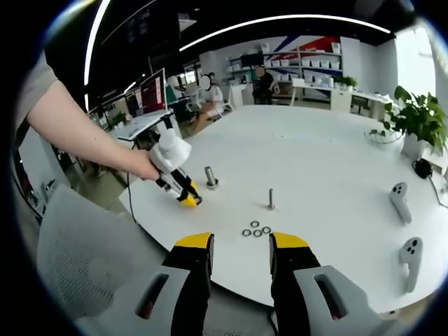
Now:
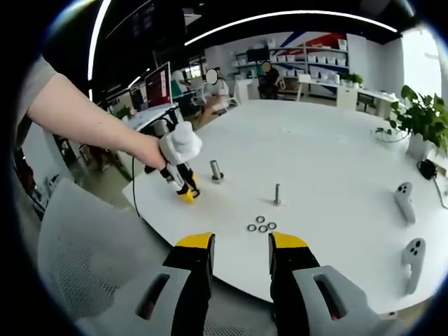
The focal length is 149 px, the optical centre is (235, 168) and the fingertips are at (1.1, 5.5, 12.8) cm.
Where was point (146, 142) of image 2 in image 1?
[138, 156]
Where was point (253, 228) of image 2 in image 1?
[248, 233]
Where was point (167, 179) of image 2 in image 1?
[164, 188]
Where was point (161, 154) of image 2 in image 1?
[152, 165]
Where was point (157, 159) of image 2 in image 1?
[150, 171]
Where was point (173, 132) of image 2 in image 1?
[159, 142]
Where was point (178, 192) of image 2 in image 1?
[178, 198]
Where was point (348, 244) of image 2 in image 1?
[344, 245]
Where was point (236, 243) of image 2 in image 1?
[233, 247]
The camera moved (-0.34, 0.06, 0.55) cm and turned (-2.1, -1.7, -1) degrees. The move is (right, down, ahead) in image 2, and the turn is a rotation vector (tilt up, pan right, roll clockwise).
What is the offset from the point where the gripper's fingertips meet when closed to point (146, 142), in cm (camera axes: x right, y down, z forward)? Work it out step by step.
Same point in image 1: (138, 156)
Lens distortion: too large to triangulate
Depth ≈ 25.8 cm
Right of the camera ≈ -18.1 cm
Down from the camera ≈ -5.3 cm
Offset = (right, down, depth) - fingertips = (-18.1, -5.3, 25.8) - (1.1, 5.5, 12.8) = (-19.2, -10.8, 13.0) cm
If I closed now, would that point be between the fingertips? no
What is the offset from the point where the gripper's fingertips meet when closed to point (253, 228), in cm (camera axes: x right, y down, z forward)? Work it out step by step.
Same point in image 1: (248, 233)
Lens distortion: small
Corrected for the turn = (248, 233) rotated by (2.1, 1.7, 1) degrees = (251, 227)
Disparity in x = 251 - 253 = -2 px, too small to triangulate
Depth ≈ 28.8 cm
Right of the camera ≈ 3.7 cm
Down from the camera ≈ 12.4 cm
Offset = (right, down, depth) - fingertips = (3.7, 12.4, 28.8) - (1.1, 5.5, 12.8) = (2.6, 6.9, 16.0) cm
If I closed now, would that point be between the fingertips? no
